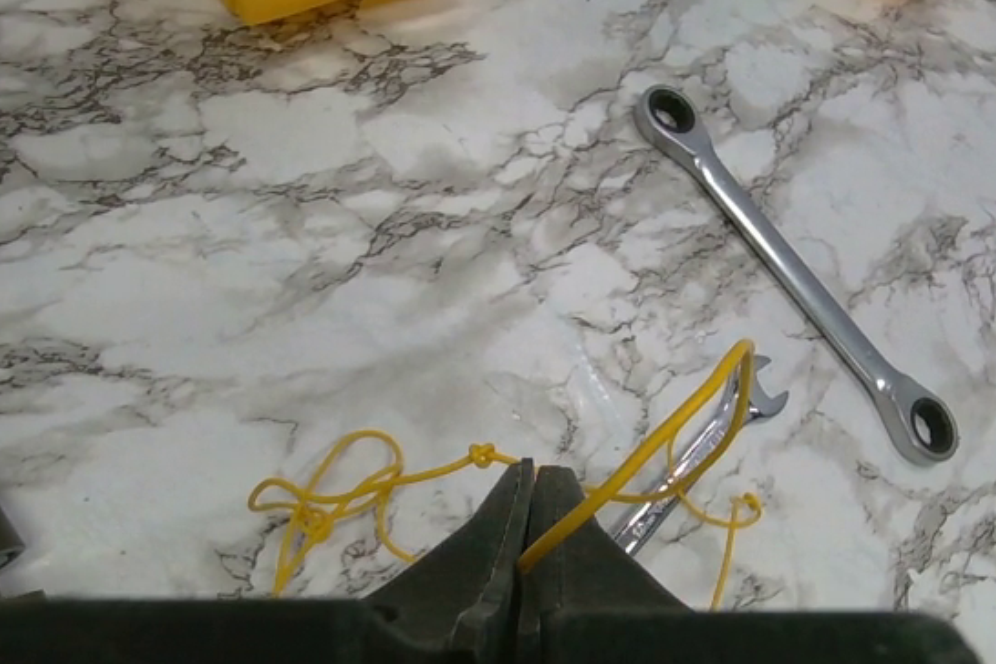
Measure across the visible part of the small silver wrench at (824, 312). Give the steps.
Physical size ≈ 22.9 cm
Edge pixels: (642, 97), (947, 458)
Size in the image = √((947 - 642)² + (458 - 97)²) = 473 px
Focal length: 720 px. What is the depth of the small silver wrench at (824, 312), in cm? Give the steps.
Distance = focal length × physical size / size in the image = 720 × 22.9 / 473 = 34.9 cm
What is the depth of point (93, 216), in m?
0.24
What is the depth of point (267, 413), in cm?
23.7
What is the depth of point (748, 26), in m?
0.41
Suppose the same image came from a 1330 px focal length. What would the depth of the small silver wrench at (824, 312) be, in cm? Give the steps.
Distance = focal length × physical size / size in the image = 1330 × 22.9 / 473 = 64.4 cm
